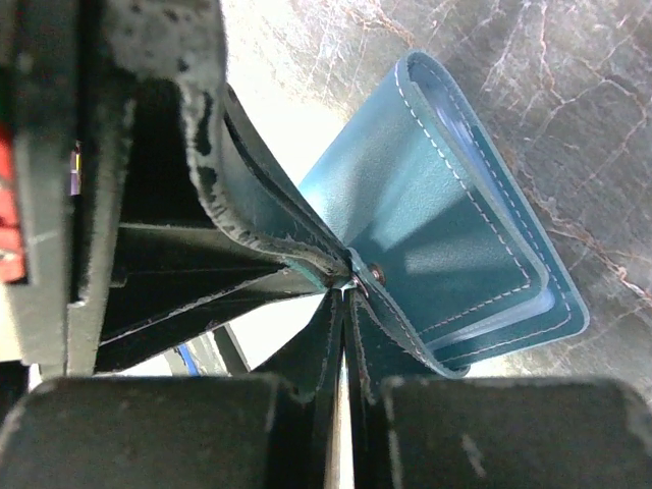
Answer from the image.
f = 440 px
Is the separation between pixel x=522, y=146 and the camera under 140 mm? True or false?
True.
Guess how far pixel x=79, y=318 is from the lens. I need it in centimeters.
The depth is 7.4 cm.
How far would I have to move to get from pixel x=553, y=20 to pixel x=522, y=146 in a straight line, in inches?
They're about 1.1 in apart.
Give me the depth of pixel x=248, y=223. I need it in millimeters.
Its depth is about 73 mm.
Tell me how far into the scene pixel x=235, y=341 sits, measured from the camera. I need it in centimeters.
Looks like 28.7 cm.
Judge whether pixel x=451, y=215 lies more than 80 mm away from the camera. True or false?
True.
